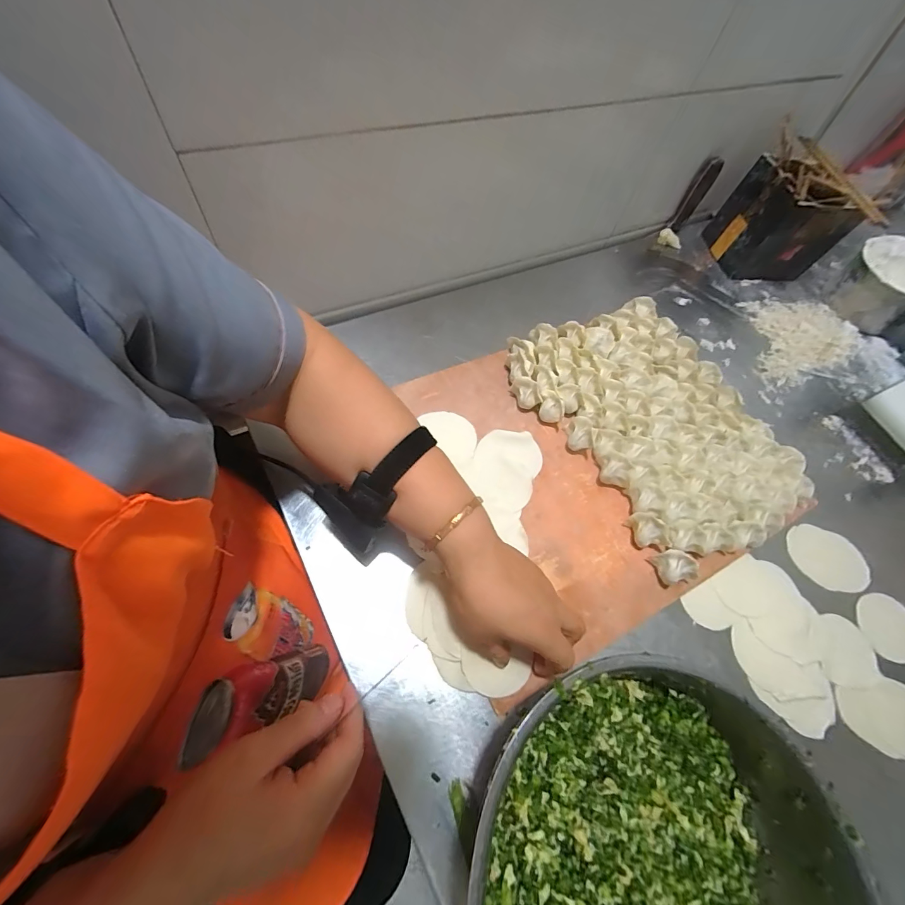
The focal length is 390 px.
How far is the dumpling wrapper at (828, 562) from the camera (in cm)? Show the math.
Endpoints: (785, 535), (869, 584)
True size ~ 11.7 cm
Size in pixels = sqrt((869 - 785)**2 + (584 - 535)**2) = 97 px
Distance from the camera = focal length * true size / size in pixels = 390 * 11.7 / 97 = 47.0 cm
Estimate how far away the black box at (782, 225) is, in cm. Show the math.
Endpoints: (702, 237), (864, 217)
True size ~ 26.9 cm
Size in pixels = sqrt((864 - 702)**2 + (237 - 217)**2) = 163 px
Distance from the camera = focal length * true size / size in pixels = 390 * 26.9 / 163 = 64.4 cm
